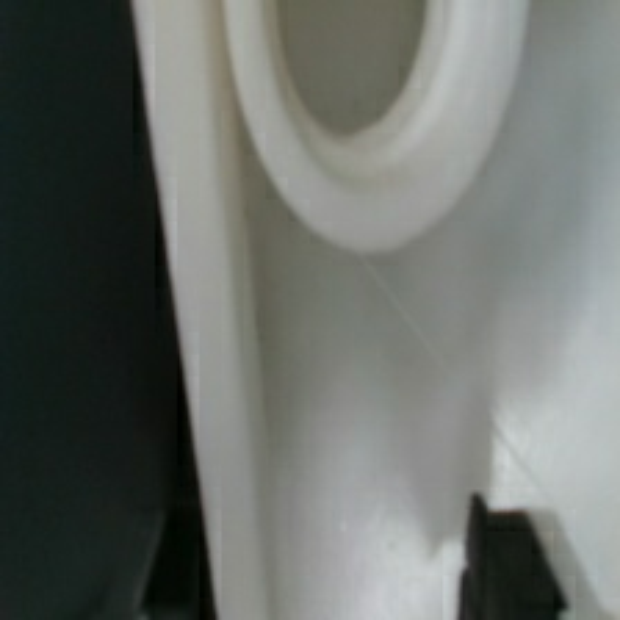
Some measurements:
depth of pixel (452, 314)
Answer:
3.5 inches
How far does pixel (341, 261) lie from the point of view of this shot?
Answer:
3.4 inches
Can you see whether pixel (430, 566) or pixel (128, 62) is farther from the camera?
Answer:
pixel (430, 566)
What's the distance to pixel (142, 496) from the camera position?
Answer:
3.5 inches
